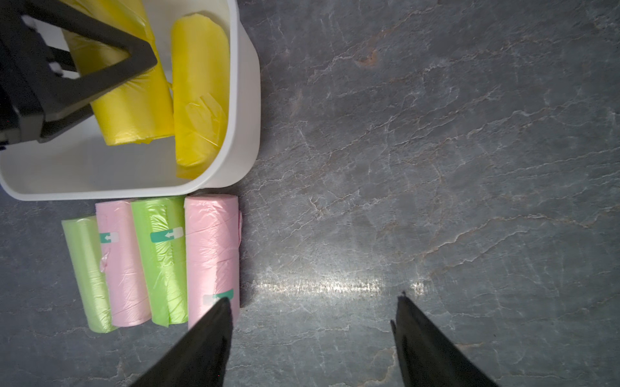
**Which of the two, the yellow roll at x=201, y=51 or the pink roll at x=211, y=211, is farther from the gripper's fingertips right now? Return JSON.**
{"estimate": "yellow roll"}

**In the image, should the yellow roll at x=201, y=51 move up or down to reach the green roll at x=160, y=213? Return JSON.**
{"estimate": "down"}

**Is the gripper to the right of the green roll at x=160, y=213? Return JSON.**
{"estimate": true}

